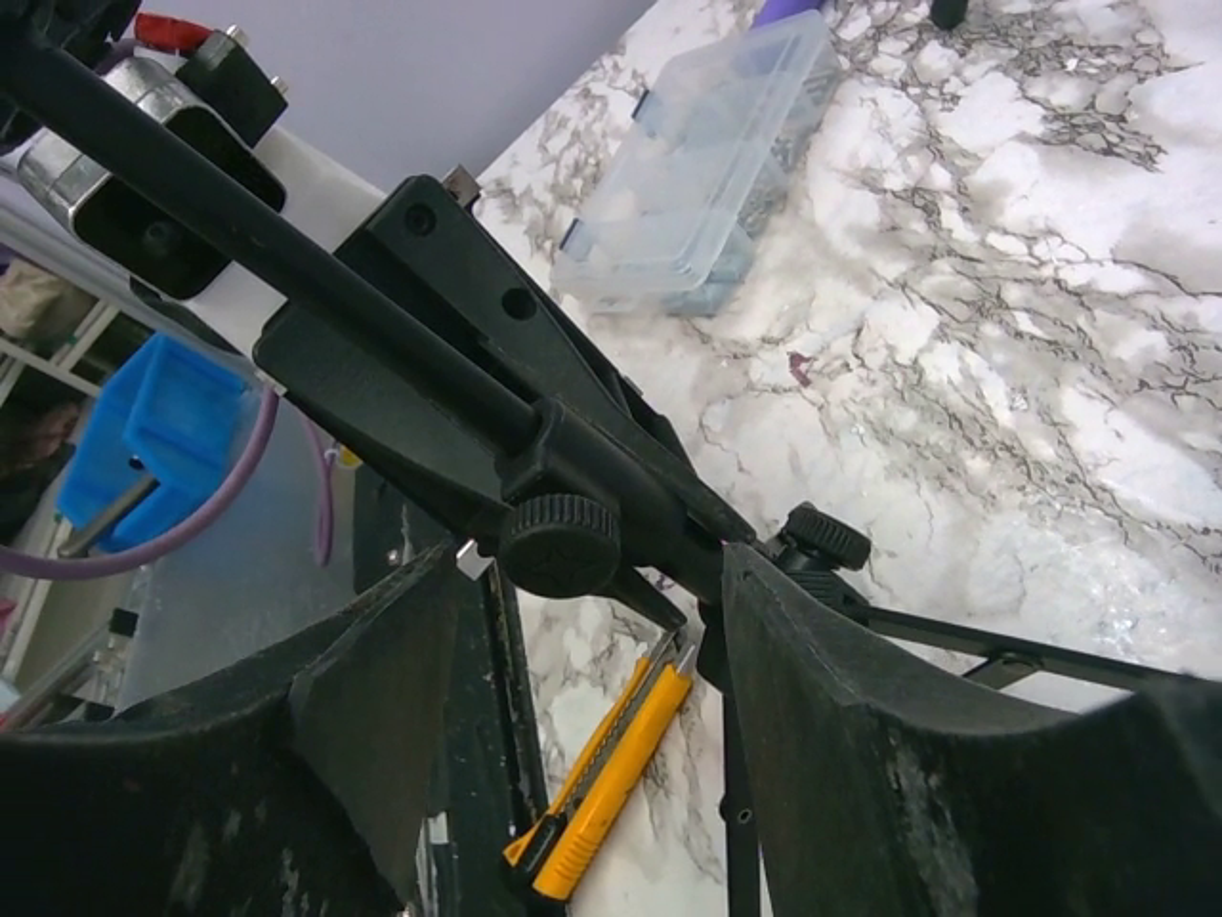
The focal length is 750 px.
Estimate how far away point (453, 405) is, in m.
0.13
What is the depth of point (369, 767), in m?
0.09
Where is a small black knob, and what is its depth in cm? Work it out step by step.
Pixel: (558, 553)
Opposite edges: (501, 545), (619, 545)
Size in the image = 619 - 501 = 118 px
Physical size: about 2.1 cm
Distance = focal length * physical size / size in the image = 750 * 2.1 / 118 = 13.3 cm
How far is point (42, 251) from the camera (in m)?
0.71
